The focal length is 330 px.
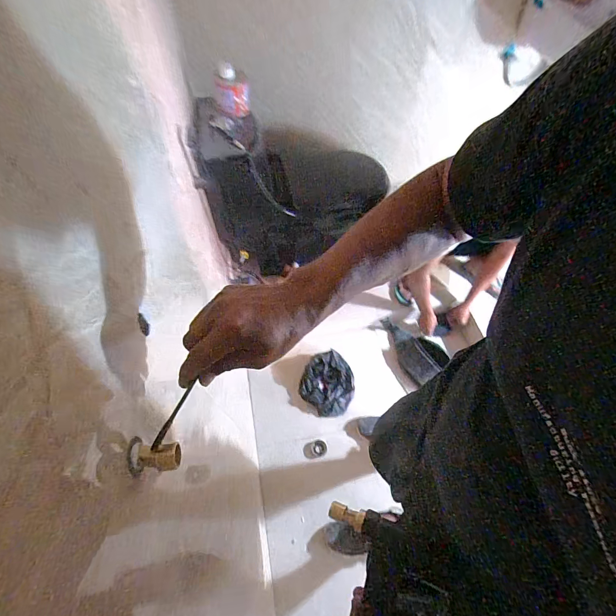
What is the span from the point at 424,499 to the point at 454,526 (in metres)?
0.047

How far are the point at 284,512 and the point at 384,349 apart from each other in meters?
0.758

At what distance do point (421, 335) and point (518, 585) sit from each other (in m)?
1.190

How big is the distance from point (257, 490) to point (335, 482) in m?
0.285

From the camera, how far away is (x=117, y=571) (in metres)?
0.931

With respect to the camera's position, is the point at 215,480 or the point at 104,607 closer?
the point at 104,607

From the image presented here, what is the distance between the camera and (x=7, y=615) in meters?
0.765

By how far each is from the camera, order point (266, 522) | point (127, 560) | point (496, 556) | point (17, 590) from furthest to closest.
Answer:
point (266, 522) > point (127, 560) > point (17, 590) > point (496, 556)

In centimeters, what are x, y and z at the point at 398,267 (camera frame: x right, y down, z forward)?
(10.5, -4.8, 38.8)

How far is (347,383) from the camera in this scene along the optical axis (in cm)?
138.5

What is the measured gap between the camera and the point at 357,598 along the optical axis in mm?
394

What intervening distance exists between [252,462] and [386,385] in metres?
0.614

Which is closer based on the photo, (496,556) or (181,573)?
(496,556)

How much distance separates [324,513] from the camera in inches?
45.97

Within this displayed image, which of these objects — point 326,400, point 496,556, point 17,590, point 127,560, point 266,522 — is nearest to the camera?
point 496,556

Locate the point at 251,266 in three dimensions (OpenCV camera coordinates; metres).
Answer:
(-0.240, -0.177, 1.424)

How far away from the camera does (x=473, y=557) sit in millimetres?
396

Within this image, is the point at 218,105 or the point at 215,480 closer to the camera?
the point at 218,105

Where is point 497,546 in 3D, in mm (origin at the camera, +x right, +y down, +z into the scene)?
(226, 284, 396)

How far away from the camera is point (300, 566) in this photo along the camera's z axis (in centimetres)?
106.5

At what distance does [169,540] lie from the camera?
104.0 cm

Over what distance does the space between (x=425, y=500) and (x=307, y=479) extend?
2.834 feet

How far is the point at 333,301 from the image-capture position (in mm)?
350
